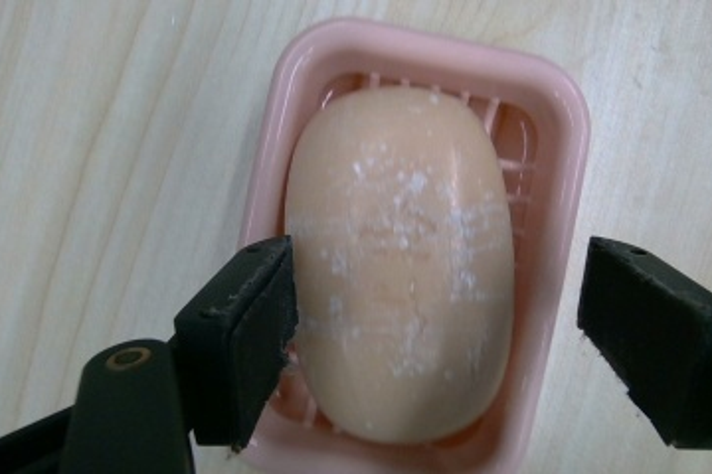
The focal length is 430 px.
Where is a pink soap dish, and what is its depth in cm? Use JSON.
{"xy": [353, 54], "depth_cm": 11.9}
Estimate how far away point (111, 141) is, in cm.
13.9
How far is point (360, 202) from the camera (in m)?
0.101
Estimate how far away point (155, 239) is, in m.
0.140
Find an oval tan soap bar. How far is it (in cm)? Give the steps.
Position in the image: (396, 212)
Opposite edges: (385, 90), (418, 442)
Apparent size = √((418 − 385)² + (442 − 90)²) = 354 px
True size ≈ 8.9 cm
Depth = focal length × true size / apparent size = 430 × 8.9 / 354 = 10.8 cm
